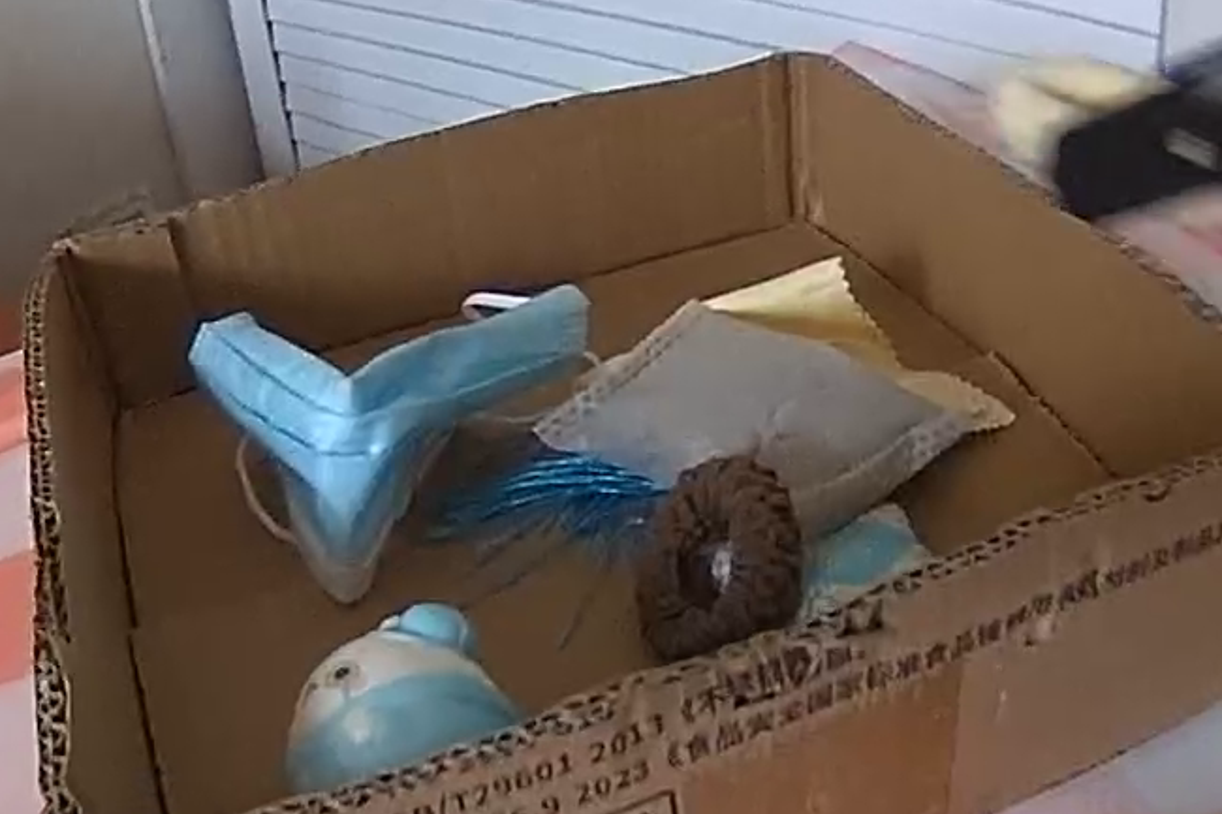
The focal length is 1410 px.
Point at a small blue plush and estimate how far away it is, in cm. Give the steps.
Pixel: (388, 702)
Edges: (290, 728), (480, 662)
Apparent size = sqrt((480 - 290)^2 + (728 - 662)^2) = 201 px
Physical size ≈ 3.7 cm
Distance from the camera = focal length * physical size / apparent size = 1410 * 3.7 / 201 = 26.0 cm
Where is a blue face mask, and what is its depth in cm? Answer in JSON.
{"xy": [378, 420], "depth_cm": 30.0}
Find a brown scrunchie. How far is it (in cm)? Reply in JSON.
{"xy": [726, 561], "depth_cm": 30.5}
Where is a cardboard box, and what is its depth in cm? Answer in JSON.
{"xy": [1130, 683], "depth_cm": 26.7}
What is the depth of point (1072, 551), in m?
0.234
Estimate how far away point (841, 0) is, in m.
0.615
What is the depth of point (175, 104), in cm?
101.2
